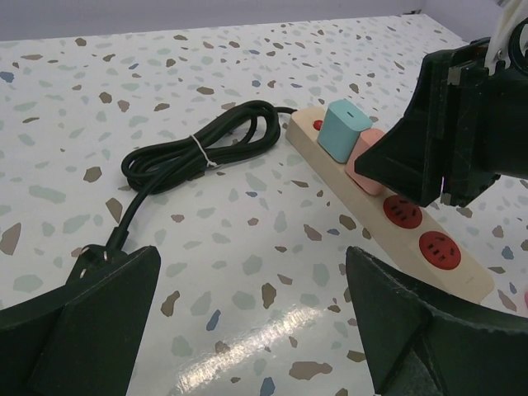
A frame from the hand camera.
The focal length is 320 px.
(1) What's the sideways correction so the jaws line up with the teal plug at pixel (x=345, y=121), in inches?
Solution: 3.1in right
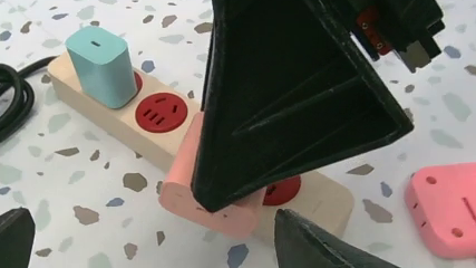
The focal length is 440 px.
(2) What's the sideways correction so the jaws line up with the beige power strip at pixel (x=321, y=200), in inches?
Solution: 3.7in right
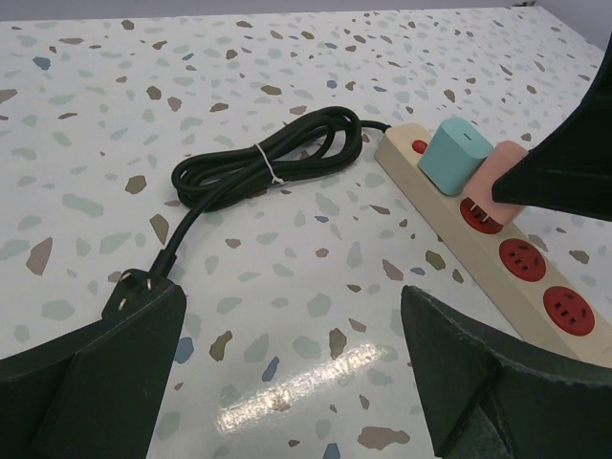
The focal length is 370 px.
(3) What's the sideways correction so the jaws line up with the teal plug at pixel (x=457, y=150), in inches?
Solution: 4.5in right
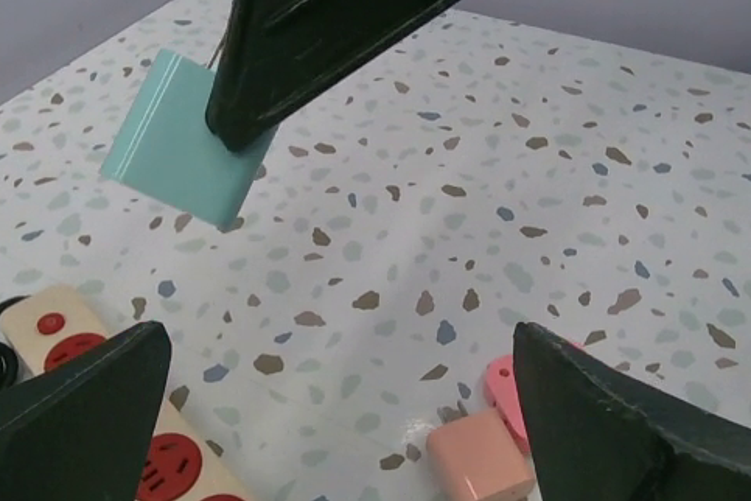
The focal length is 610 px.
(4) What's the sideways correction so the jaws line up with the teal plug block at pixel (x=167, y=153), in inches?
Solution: 2.0in left
